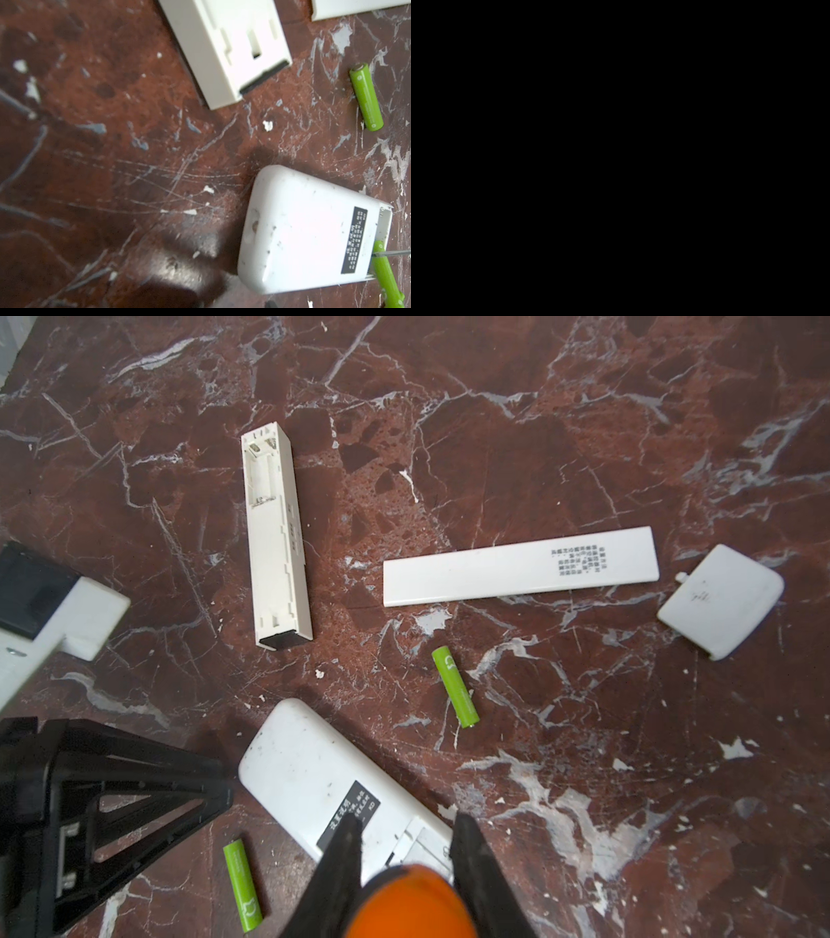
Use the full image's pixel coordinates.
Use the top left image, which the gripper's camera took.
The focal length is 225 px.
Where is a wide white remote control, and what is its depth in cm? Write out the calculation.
Location: (305, 230)
Edge pixels: (292, 291), (330, 183)
Apparent size = √((330 − 292)² + (291 − 183)²) = 114 px
Real size ≈ 5.2 cm
Depth = focal length × real size / apparent size = 225 × 5.2 / 114 = 10.3 cm
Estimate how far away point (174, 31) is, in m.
0.073
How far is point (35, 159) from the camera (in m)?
0.062
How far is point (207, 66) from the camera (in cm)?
7.1
